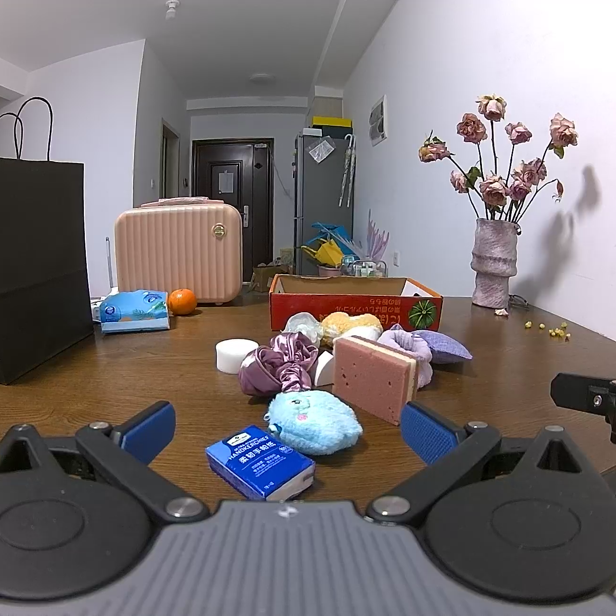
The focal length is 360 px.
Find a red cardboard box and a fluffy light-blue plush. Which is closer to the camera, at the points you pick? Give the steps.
Red cardboard box: at (405, 302), depth: about 63.8 cm
Fluffy light-blue plush: at (313, 422), depth: about 29.9 cm
Depths: 29.9 < 63.8
Closer to the camera: fluffy light-blue plush
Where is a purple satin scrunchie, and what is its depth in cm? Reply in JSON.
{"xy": [276, 368], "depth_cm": 41.7}
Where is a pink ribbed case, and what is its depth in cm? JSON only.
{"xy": [168, 249], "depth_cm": 78.2}
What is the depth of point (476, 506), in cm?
5.4
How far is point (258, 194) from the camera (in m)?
4.96
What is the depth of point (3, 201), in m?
0.36
